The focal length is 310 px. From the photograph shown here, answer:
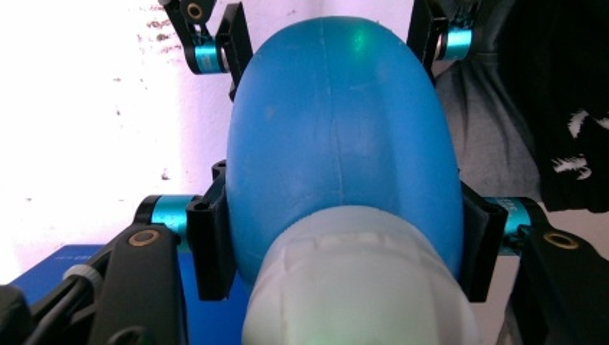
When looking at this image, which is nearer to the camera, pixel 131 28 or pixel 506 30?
pixel 131 28

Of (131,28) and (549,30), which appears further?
(549,30)

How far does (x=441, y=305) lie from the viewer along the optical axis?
0.053 m

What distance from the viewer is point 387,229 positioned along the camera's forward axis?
6.4 cm

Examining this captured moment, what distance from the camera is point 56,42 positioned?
0.282 meters

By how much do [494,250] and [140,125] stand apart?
0.316 m

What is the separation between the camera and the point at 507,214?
0.079 meters

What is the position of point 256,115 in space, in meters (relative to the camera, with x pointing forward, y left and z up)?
(0.083, 0.013, 0.015)

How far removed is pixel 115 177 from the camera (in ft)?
1.067

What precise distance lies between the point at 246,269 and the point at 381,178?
0.043 metres

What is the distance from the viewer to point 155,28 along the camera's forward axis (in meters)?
0.276

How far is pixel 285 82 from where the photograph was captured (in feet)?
0.271

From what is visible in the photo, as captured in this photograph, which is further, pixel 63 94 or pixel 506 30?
pixel 506 30

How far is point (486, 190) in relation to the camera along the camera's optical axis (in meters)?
0.412

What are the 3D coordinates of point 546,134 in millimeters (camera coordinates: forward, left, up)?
(372, -291, 46)

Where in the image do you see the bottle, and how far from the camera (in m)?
[338,144], 0.077 m

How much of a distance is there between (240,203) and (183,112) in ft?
0.821

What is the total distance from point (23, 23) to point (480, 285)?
1.285 feet
